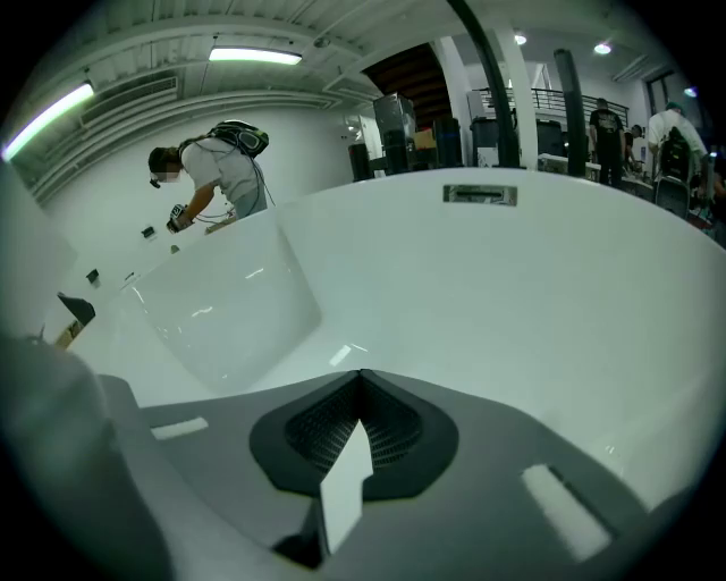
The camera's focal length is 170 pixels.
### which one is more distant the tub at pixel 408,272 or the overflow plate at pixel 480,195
tub

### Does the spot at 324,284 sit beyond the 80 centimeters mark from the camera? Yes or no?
no

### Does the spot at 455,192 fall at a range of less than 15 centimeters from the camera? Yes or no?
no

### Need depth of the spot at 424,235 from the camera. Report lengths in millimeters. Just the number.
298

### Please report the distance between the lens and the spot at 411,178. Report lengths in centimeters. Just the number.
26.2

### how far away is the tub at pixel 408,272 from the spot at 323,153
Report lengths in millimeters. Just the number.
4325

